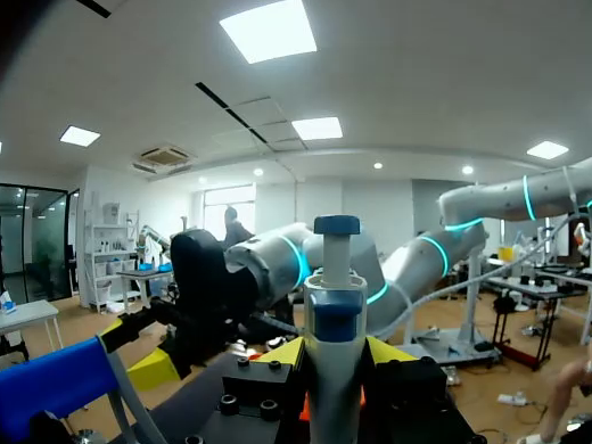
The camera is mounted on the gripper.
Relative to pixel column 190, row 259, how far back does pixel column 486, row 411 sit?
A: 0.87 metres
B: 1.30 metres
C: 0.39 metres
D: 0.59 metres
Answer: D
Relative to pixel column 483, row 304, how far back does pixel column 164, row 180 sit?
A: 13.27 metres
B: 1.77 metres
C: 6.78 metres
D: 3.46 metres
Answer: B
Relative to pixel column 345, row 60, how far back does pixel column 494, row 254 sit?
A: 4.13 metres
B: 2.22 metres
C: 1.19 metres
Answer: B
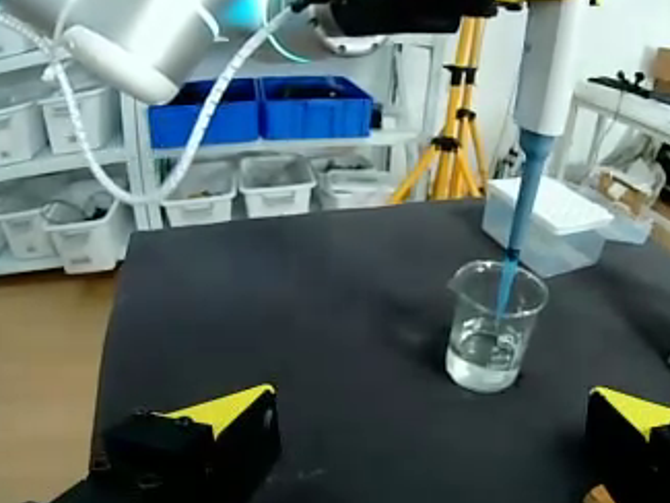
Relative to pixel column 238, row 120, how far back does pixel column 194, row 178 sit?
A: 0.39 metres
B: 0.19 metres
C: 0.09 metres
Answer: A
